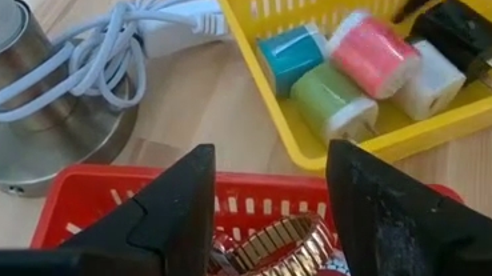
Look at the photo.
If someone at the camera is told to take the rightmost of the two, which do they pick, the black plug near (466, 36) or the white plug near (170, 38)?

The black plug.

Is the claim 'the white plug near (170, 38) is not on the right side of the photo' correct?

Yes.

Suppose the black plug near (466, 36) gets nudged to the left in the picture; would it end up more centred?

Yes.

